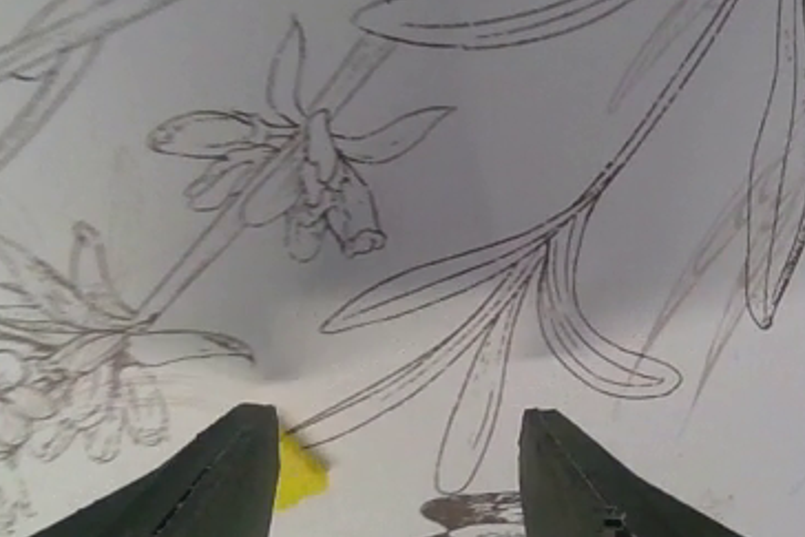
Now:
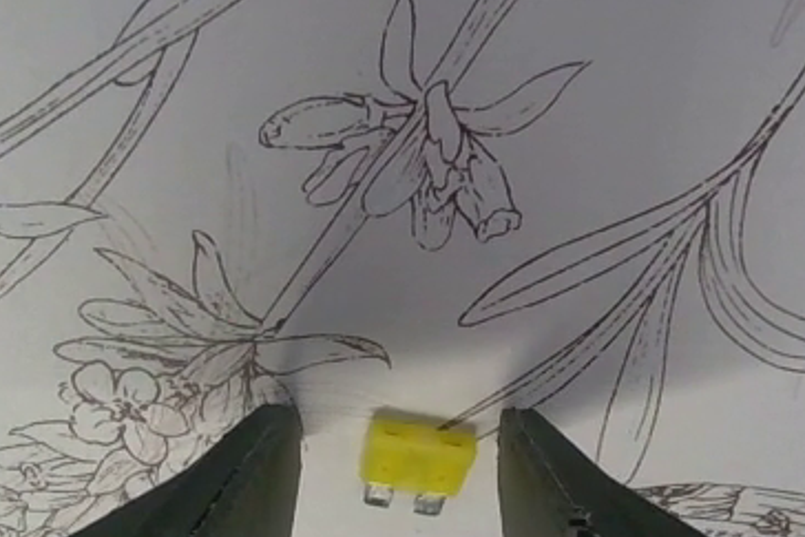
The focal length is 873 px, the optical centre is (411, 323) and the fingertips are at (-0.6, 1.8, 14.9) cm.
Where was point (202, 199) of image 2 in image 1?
[88, 194]
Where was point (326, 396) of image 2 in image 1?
[190, 390]
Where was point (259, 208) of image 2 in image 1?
[143, 208]
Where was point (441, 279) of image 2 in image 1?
[307, 288]
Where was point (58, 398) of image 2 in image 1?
out of view
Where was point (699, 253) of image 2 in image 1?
[539, 284]
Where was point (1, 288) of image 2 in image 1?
out of view
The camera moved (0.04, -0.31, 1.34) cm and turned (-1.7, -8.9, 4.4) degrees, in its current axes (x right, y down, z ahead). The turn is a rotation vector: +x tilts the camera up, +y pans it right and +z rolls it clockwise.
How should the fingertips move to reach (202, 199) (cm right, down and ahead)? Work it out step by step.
Match in image 1: (88, 194)
Lens distortion: small
With the camera's turn undone = (88, 194) rotated by (1.7, 8.9, -4.4) degrees = (224, 193)
Parallax in x = 224 - 202 = 22 px
Pixels from centre = 224 - 411 = -187 px
Depth = (focal length · move right - pixels from centre · move ahead) / parallax = (873 · 0.04 - (-187) · 1.34) / 22 = (34.92 - (-250.58)) / 22 = 285.5 / 22 = 13.0 cm
Right of the camera = (x - centre x) · depth / focal length = (202 - 411) · 13.0 / 873 = -3.1 cm
Down from the camera = (y - centre y) · depth / focal length = (199 - 323) · 13.0 / 873 = -1.8 cm
From the fingertips = (right, down, depth) - fingertips = (-3.1, -1.8, 13.0) - (-0.6, 1.8, 14.9) = (-2.5, -3.6, -1.9) cm
Is that point where the fingertips would close? no
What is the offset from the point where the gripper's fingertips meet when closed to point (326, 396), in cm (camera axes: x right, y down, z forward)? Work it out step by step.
Match in image 1: (190, 390)
Lens distortion: small
With the camera's turn undone = (190, 390) rotated by (1.7, 8.9, -4.4) degrees = (335, 374)
Parallax in y = 374 - 396 = -22 px
Pixels from centre = 374 - 323 = 51 px
Depth = (focal length · move down - pixels from centre · move ahead) / parallax = (873 · (-0.31) - 51 · 1.34) / (-22) = (-270.63 - 68.34) / (-22) = -338.97 / (-22) = 15.4 cm
Right of the camera = (x - centre x) · depth / focal length = (326 - 411) · 15.4 / 873 = -1.5 cm
Down from the camera = (y - centre y) · depth / focal length = (396 - 323) · 15.4 / 873 = 1.3 cm
From the fingertips = (right, down, depth) - fingertips = (-1.5, 1.3, 15.4) - (-0.6, 1.8, 14.9) = (-0.9, -0.5, 0.5) cm
Is that point where the fingertips would close? maybe
